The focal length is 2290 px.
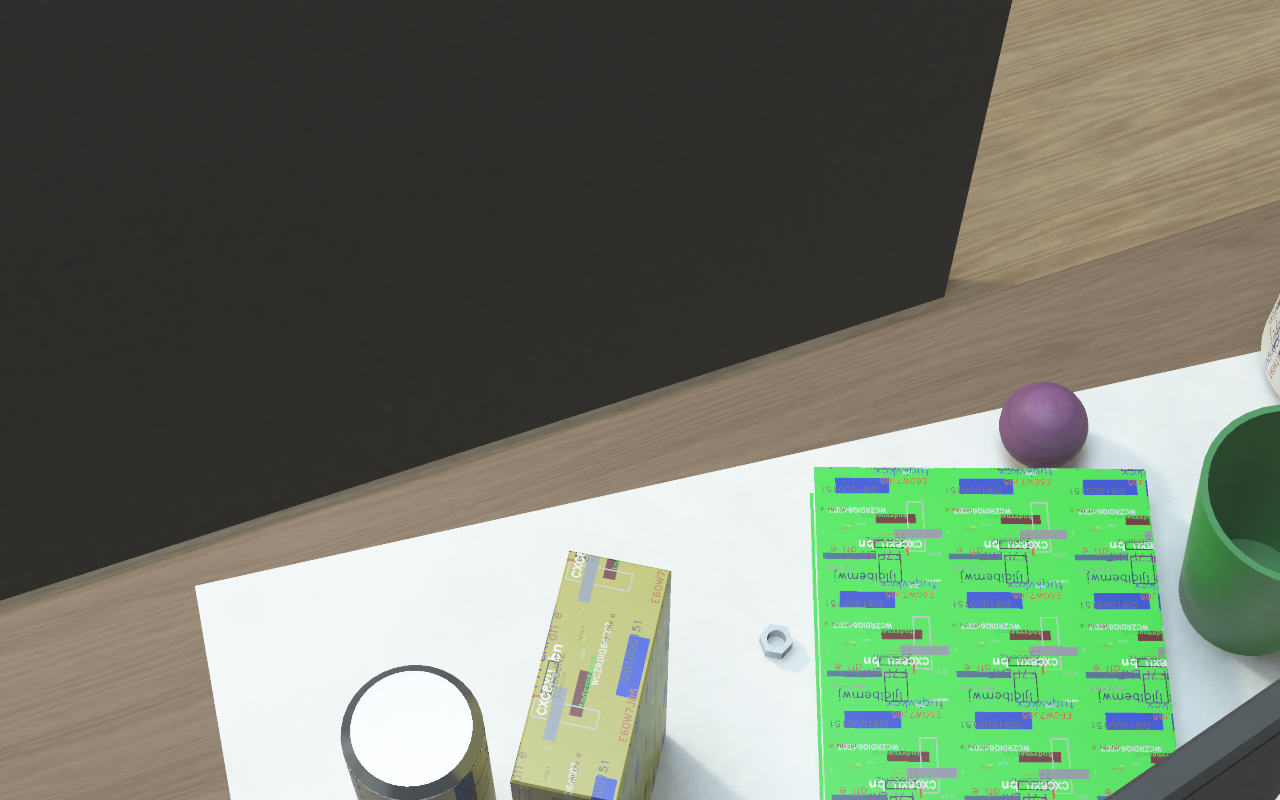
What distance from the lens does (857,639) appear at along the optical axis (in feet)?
3.196

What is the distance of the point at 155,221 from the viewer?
4.629ft

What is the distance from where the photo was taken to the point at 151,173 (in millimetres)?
1369

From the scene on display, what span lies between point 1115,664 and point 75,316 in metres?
0.769

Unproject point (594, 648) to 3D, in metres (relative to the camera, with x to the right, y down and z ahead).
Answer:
(-0.016, 0.089, 0.819)

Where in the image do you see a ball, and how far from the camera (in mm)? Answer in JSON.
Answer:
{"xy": [1043, 425], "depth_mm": 1012}

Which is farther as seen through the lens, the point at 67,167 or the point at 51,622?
the point at 67,167

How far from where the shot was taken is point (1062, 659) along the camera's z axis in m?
0.970

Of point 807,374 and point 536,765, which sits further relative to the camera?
point 807,374

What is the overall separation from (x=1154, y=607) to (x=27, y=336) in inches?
31.19

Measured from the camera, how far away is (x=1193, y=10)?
202.3 cm

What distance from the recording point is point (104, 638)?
3.298 feet

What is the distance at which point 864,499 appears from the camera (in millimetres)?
1006

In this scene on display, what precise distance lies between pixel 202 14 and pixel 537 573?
16.89 inches

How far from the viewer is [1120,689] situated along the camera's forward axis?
96.4cm

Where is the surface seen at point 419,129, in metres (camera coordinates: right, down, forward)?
(-0.138, -0.169, 1.427)

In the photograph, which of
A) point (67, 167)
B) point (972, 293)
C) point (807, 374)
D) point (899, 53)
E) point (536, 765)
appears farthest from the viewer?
point (972, 293)

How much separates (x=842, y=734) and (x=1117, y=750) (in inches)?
4.50
